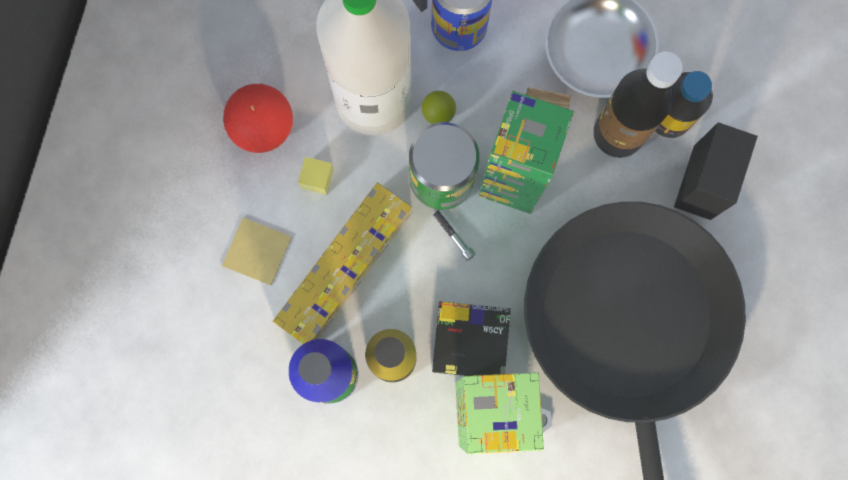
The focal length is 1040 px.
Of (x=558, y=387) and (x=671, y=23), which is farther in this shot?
(x=671, y=23)

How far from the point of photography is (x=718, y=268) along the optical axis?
1141mm

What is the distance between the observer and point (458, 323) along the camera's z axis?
1.131 m

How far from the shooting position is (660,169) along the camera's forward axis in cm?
118.9

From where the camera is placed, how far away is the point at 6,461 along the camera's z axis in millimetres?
1132

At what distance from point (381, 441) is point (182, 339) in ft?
0.817

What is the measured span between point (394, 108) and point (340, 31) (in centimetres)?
19.0

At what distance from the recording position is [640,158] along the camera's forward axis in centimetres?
119.1

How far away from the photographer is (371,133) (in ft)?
3.879

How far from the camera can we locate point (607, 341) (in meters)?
1.153

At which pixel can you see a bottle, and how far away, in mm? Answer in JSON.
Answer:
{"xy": [391, 355], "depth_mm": 1022}

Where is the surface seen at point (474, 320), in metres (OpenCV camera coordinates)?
(0.055, 0.088, 1.132)

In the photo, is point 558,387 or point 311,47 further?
point 311,47

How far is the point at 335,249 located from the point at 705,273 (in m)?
0.413

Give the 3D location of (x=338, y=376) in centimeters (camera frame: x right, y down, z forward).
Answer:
(-8.3, 13.3, 100.6)

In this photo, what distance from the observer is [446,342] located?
112.8 cm

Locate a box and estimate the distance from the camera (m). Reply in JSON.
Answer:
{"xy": [525, 152], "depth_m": 0.987}

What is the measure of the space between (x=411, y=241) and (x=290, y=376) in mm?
234
